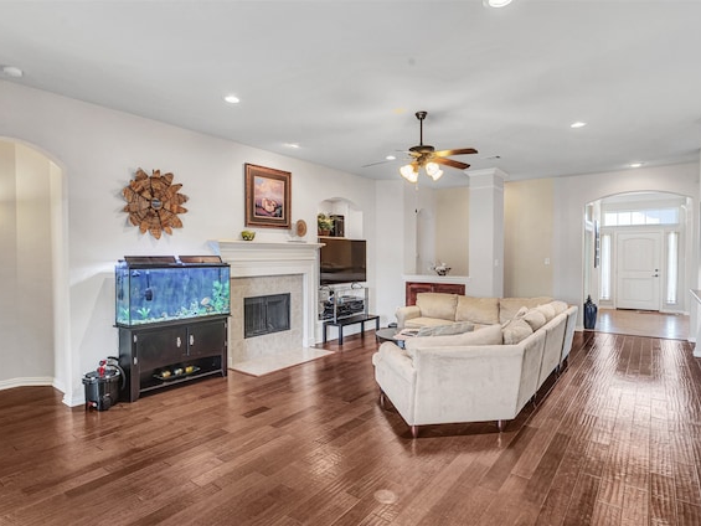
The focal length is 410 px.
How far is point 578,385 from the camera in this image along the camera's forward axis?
4602 mm

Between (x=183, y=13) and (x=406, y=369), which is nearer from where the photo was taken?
(x=183, y=13)

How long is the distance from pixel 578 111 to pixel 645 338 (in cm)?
477

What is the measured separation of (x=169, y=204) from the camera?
4.58 metres

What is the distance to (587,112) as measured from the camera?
4323 millimetres

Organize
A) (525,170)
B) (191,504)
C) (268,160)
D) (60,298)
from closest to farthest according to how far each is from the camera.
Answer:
(191,504), (60,298), (268,160), (525,170)

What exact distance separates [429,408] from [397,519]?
1.11m

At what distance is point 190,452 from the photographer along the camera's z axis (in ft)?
9.81

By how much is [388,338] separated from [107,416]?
2918mm

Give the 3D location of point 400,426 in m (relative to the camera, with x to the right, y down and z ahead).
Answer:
(0.41, 1.36, 3.46)

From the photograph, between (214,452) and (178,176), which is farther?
(178,176)

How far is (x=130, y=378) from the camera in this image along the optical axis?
3.99 m

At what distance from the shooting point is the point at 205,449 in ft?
9.94

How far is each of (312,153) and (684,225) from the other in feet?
30.5

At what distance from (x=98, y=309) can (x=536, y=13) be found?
14.4 feet

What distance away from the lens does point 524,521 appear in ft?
7.35

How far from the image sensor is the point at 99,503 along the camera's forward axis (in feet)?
7.77

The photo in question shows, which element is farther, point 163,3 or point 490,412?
point 490,412

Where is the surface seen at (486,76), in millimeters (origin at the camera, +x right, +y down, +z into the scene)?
(1119, -1533, 3429)

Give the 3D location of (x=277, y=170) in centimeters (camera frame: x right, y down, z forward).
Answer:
(-106, -133, 594)

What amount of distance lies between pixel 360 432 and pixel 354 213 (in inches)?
199

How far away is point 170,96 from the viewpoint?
150 inches

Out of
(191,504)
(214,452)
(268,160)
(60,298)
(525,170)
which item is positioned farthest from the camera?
(525,170)
